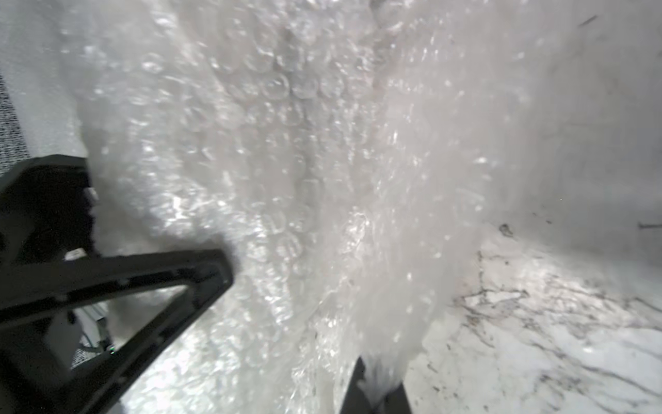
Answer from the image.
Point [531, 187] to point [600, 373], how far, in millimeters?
Around 61 mm.

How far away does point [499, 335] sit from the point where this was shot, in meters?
Around 0.128 m.

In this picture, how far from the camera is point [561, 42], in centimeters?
Around 9.1 cm.

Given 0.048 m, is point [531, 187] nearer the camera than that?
No.

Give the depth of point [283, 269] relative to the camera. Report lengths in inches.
Around 5.7 in.

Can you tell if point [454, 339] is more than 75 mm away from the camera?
Yes.

